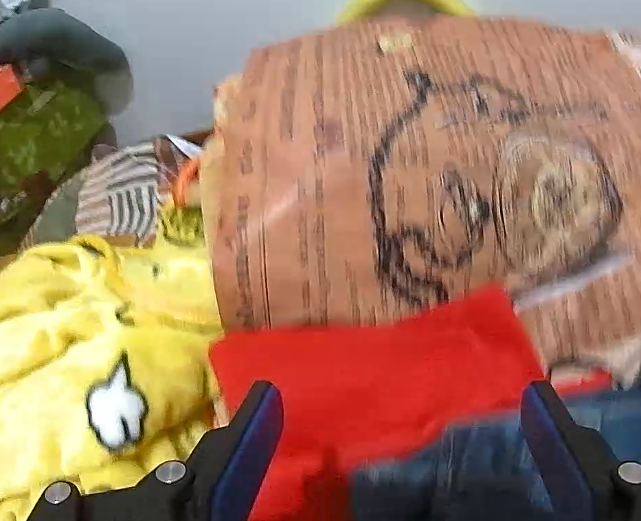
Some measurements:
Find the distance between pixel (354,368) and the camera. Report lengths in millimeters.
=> about 247 millimeters
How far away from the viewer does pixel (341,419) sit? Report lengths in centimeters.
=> about 21.7 centimeters
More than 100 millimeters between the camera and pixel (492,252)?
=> yes
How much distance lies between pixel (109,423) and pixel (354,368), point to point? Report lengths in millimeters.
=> about 152 millimeters
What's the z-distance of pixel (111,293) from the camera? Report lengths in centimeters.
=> about 30.1 centimeters
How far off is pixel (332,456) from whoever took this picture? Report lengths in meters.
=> about 0.196 meters
